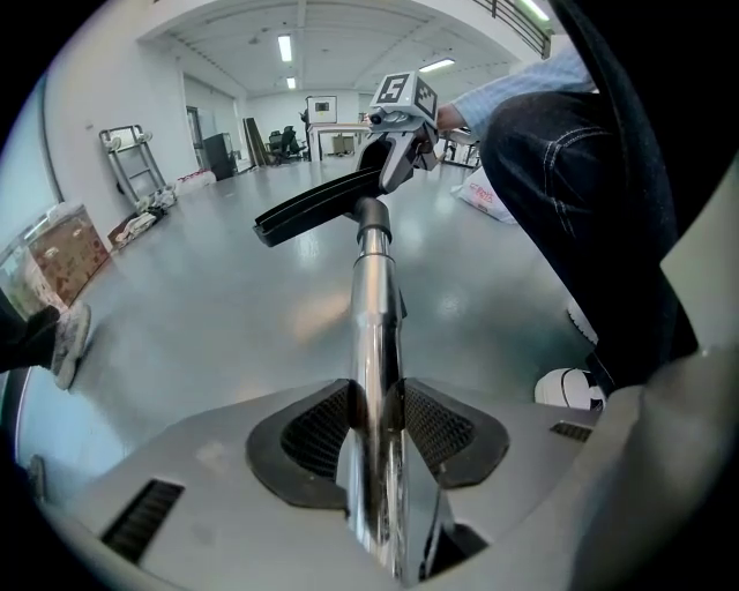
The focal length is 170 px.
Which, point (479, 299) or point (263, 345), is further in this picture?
point (479, 299)

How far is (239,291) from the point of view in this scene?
0.870ft

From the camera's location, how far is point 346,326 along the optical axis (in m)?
0.231

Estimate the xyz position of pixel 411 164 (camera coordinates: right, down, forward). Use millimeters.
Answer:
(55, -191, 217)

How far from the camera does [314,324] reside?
0.751 ft

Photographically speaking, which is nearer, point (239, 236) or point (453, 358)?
point (453, 358)

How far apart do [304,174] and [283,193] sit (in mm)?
518

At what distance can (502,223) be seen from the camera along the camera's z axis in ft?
1.845

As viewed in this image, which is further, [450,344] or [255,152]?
[255,152]

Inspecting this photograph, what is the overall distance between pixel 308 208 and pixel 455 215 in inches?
21.55

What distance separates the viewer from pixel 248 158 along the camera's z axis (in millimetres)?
3967

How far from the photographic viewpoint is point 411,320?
9.62 inches

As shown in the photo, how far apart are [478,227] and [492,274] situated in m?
0.253

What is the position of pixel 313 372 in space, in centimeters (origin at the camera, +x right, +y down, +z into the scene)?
(-6.9, 8.8, 18.4)

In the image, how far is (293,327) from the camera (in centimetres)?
22.4

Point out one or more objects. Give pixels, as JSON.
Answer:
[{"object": "shiny wand", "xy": [372, 301]}]

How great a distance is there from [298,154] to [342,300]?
619.0cm

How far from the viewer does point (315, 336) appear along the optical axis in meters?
0.217
